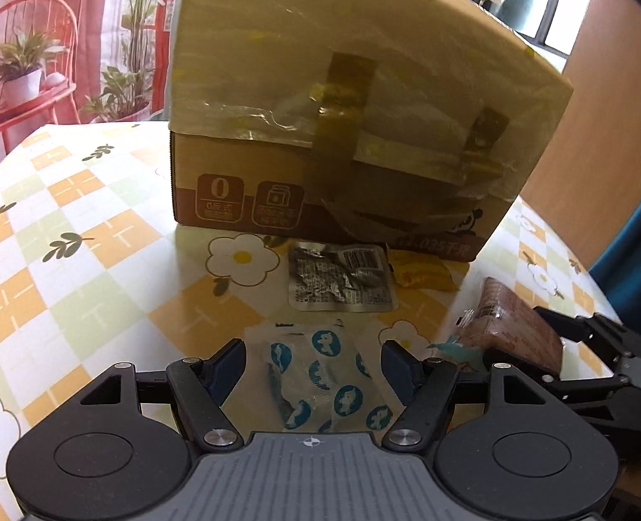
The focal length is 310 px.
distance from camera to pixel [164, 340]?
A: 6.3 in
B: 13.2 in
A: 6.3 in
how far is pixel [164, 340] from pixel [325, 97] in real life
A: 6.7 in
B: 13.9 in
A: 6.7 in
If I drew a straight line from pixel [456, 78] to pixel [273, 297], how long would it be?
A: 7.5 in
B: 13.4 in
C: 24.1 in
A: 7.5 in
